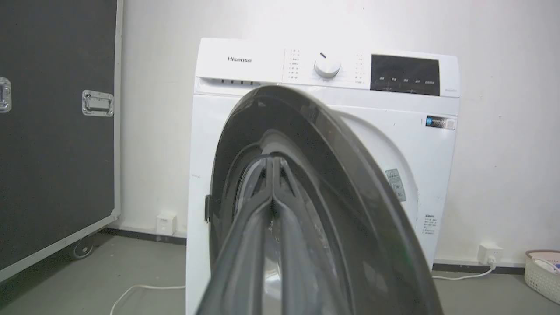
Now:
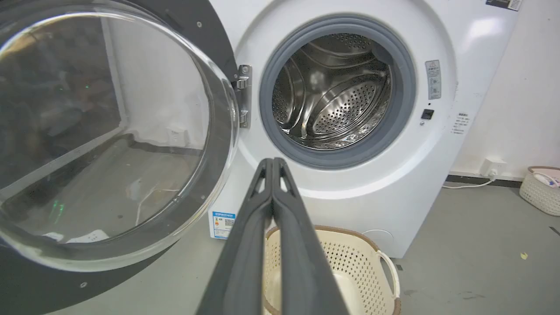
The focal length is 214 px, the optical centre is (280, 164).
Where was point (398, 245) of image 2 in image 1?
out of view
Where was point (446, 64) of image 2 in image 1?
[403, 172]
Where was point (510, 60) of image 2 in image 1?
[476, 152]
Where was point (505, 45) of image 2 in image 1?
[452, 155]
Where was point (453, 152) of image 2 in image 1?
[429, 251]
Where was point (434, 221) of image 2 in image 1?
out of view
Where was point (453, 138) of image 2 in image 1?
[426, 237]
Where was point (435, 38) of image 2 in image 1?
[389, 152]
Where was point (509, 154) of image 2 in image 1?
[503, 239]
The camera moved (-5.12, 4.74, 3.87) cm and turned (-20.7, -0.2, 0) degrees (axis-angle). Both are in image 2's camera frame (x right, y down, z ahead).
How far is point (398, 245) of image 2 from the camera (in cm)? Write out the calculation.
In image 1: out of view, so can't triangulate
Depth ≈ 63.2 cm
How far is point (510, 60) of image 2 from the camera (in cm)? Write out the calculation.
In image 1: (476, 152)
Lens distortion: too large to triangulate
Depth ≈ 84.2 cm
